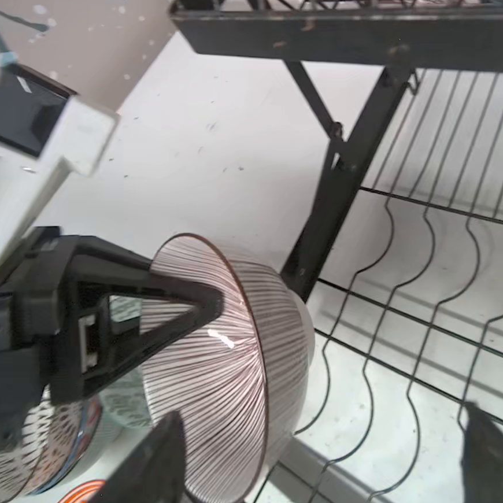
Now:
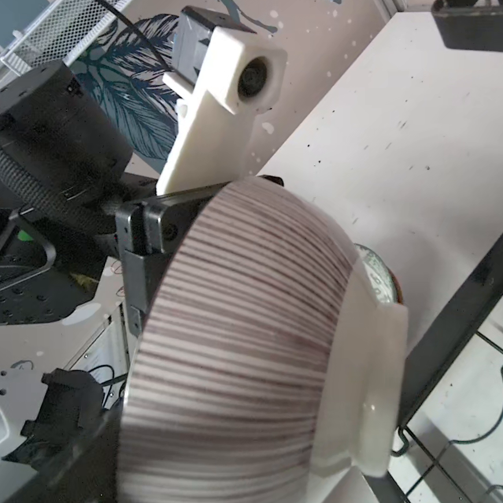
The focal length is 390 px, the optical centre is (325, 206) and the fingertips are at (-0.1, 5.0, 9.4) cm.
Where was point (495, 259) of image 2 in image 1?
[303, 250]
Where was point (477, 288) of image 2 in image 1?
[291, 280]
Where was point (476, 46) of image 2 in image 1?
[219, 51]
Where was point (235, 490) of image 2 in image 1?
out of view
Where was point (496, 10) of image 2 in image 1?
[225, 15]
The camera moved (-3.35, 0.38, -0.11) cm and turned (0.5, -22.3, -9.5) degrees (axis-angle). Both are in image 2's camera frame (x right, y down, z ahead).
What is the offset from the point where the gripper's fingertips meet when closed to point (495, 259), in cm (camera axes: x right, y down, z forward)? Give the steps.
In image 1: (303, 250)
Lens distortion: small
Without the rotation = (303, 250) rotated by (-0.5, 22.3, 9.5) degrees = (451, 265)
Disparity in x = 451 − 495 = -44 px
Pixels from centre = 451 − 325 = 126 px
Depth = (focal length × move right − pixels from centre × move ahead) ÷ disparity = (390 × (-3.35) − 126 × (-0.11)) ÷ (-44) = (-1306.5 − (-13.86)) ÷ (-44) = -1292.64 ÷ (-44) = 29.4 cm
Right of the camera ≈ 12.9 cm
Down from the camera ≈ 3.8 cm
From the fingertips = (right, down, depth) − fingertips = (12.9, 3.8, 29.4) − (-0.1, 5.0, 9.4) = (13.0, -1.2, 20.0) cm
Between the fingers? no
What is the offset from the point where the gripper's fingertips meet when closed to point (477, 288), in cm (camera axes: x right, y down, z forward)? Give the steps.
In image 1: (291, 280)
Lens distortion: small
Without the rotation = (291, 280) rotated by (-0.5, 22.3, 9.5) degrees = (433, 293)
Disparity in x = 433 − 477 = -44 px
Pixels from centre = 433 − 325 = 108 px
Depth = (focal length × move right − pixels from centre × move ahead) ÷ disparity = (390 × (-3.35) − 108 × (-0.11)) ÷ (-44) = (-1306.5 − (-11.88)) ÷ (-44) = -1294.62 ÷ (-44) = 29.4 cm
Right of the camera ≈ 11.5 cm
Down from the camera ≈ 5.8 cm
From the fingertips = (right, down, depth) − fingertips = (11.5, 5.8, 29.4) − (-0.1, 5.0, 9.4) = (11.6, 0.8, 20.0) cm
Between the fingers? no
